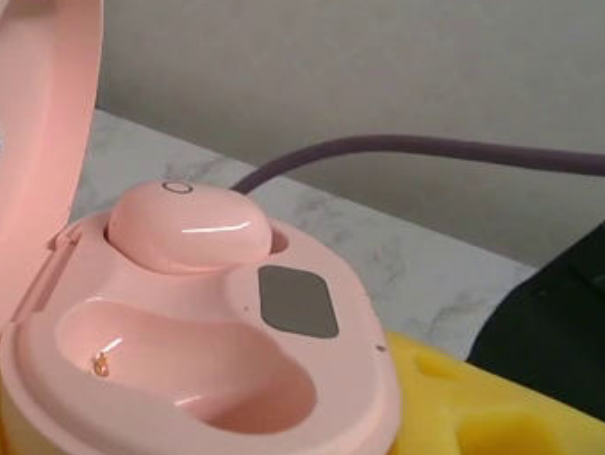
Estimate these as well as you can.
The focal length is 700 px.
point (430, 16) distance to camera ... 72.0 cm
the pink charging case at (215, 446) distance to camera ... 6.4 cm
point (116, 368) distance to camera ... 7.6 cm
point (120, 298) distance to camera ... 8.2 cm
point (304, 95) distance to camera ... 82.1 cm
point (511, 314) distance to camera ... 21.0 cm
